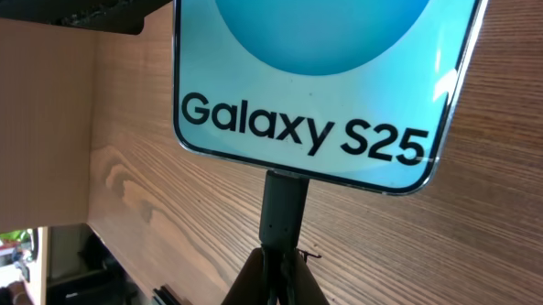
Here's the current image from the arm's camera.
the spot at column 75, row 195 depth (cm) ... 74
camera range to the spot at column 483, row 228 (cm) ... 20
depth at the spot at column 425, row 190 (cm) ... 22
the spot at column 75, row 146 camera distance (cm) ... 71
